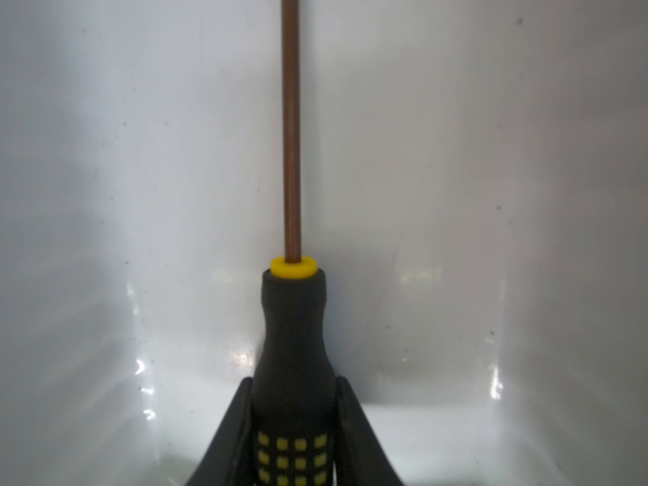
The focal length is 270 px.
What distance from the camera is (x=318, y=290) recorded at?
3.14 inches

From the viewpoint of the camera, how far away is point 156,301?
97 millimetres

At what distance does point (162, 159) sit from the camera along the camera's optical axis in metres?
0.084

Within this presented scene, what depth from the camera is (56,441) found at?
0.254ft

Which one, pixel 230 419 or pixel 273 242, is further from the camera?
pixel 273 242

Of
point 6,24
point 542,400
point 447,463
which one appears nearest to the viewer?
point 6,24

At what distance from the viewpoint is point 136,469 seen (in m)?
0.104

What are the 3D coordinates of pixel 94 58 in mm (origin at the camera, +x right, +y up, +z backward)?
(-70, 53, -76)

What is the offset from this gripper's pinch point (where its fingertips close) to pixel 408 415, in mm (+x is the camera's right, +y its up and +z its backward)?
(42, -15, -16)

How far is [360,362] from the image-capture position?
0.351 feet

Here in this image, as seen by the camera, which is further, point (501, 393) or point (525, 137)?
point (501, 393)

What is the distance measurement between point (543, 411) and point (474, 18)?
10.8 cm

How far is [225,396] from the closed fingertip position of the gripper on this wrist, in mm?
34

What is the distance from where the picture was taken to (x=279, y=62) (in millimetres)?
79

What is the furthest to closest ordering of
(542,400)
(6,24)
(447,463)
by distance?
1. (447,463)
2. (542,400)
3. (6,24)

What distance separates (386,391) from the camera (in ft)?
0.359

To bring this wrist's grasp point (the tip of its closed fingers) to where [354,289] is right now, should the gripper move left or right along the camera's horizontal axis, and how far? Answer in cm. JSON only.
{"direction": "right", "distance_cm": 2.0}

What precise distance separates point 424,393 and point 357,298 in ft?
0.146

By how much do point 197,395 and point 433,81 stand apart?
0.435 feet

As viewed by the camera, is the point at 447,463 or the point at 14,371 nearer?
the point at 14,371

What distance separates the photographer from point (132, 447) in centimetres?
10.3

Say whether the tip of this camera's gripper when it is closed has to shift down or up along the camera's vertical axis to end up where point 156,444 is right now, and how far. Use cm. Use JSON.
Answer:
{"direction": "down", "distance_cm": 3.1}

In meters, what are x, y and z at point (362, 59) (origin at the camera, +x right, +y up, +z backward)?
(0.011, 0.050, -0.079)

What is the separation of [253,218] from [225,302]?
3.1 centimetres

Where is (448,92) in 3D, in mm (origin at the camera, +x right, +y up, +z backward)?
(35, 40, -80)
